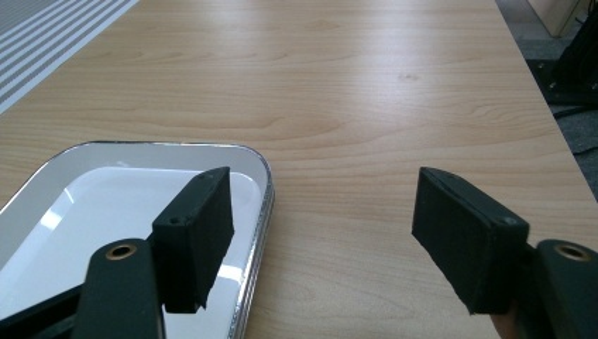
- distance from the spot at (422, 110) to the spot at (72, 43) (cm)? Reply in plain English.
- About 41.9 cm.
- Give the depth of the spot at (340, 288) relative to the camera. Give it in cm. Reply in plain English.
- About 15.6 cm from the camera.
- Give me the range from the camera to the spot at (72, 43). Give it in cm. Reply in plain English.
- 37.9 cm from the camera.
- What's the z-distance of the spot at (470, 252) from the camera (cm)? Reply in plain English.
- About 7.2 cm from the camera.
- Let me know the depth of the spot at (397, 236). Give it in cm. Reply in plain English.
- About 17.1 cm.
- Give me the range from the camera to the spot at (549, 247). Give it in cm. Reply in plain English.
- Looks like 6.3 cm.
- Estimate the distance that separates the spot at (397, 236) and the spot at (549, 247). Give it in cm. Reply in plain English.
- About 11.0 cm apart.
